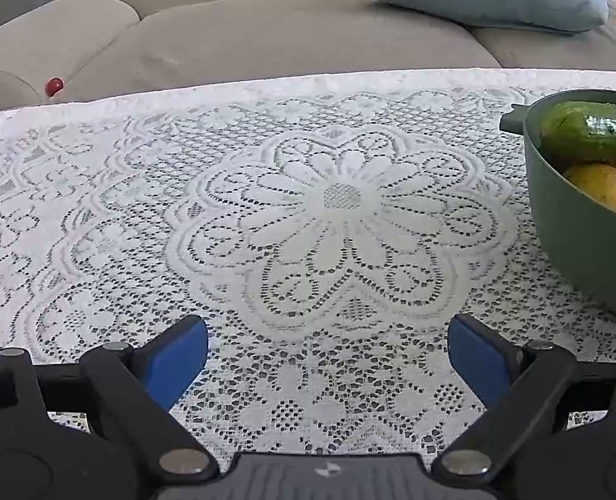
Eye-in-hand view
Operator: Can you tell if the surface at <240, 85> is closer to the camera than the surface at <578, 256>?
a: Yes
b: No
Robot: b
Operator: From where this photo was taken, how far away is the surface at <410, 4>?
a: 44.0 cm
b: 25.7 cm
c: 75.4 cm
Robot: c
Operator: Out of the surface at <152, 295> and the surface at <424, 116>, which is closer in?
a: the surface at <152, 295>
b: the surface at <424, 116>
Robot: a
Operator: Could you estimate how far the surface at <0, 114> is from the camera?
a: 57.6 cm
b: 30.2 cm
Robot: a
Operator: i need the depth for the surface at <355, 110>
a: 26.5 cm
b: 47.7 cm
Robot: b
Operator: What's the length of the vector from the surface at <578, 256> to the surface at <424, 116>?
a: 27.7 cm
b: 53.8 cm
c: 14.3 cm
Robot: a
